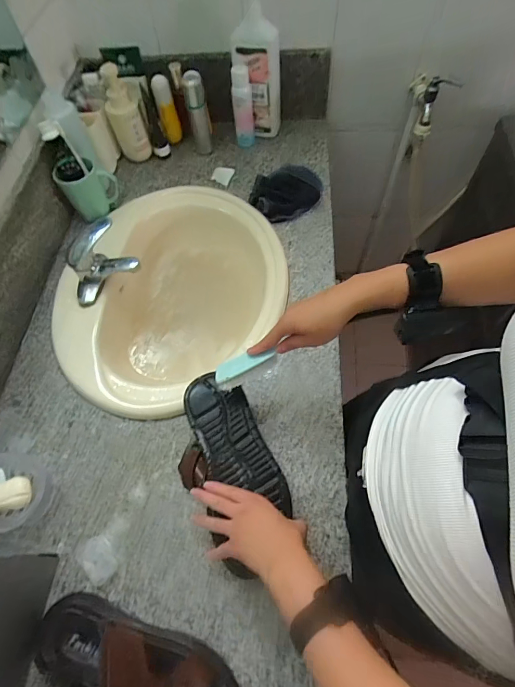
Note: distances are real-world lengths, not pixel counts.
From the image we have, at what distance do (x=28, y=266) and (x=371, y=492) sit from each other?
70.1 centimetres

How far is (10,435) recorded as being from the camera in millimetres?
619

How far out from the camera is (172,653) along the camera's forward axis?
1.478ft

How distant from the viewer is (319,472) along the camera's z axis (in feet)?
1.87

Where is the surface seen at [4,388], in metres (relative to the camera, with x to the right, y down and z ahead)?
(-0.449, 0.080, 0.670)

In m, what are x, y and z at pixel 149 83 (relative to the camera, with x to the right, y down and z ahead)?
(-0.230, -0.555, 0.805)

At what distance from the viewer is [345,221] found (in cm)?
124.0

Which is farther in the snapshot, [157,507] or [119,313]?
[119,313]

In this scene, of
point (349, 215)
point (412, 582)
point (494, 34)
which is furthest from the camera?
point (349, 215)

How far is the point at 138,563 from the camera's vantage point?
1.733 feet

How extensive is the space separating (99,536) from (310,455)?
32.9cm

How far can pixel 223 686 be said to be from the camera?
0.44 meters

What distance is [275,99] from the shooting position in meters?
0.86

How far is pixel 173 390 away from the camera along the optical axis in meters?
0.64

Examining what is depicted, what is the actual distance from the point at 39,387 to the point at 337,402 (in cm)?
51.5

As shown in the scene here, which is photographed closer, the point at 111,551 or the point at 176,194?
the point at 111,551

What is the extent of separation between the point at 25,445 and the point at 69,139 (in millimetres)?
579

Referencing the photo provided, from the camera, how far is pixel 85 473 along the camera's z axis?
1.936 feet

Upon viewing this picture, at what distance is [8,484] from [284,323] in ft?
1.51

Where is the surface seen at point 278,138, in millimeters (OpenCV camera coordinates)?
(50, -501, 925)

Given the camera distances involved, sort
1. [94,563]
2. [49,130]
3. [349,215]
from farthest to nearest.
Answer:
1. [349,215]
2. [49,130]
3. [94,563]

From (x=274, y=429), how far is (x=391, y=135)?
0.89 metres

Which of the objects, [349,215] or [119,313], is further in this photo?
[349,215]
